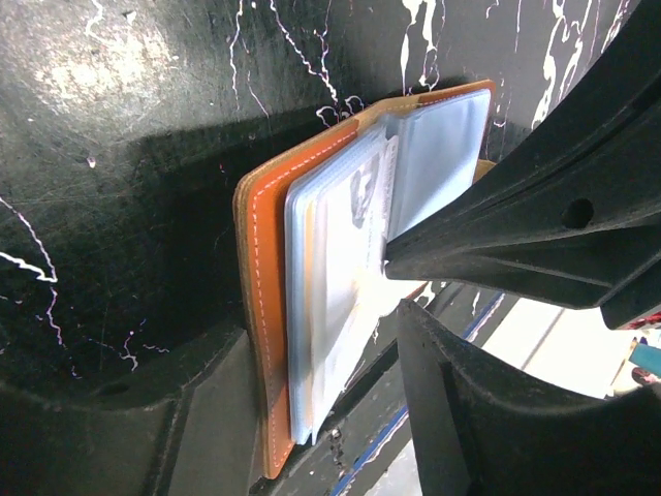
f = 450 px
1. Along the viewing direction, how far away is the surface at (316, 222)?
10.9 cm
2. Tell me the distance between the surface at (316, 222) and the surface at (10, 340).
7.1 cm
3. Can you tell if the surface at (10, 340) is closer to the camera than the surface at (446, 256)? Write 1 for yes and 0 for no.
1
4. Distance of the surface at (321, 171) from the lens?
11.1 cm
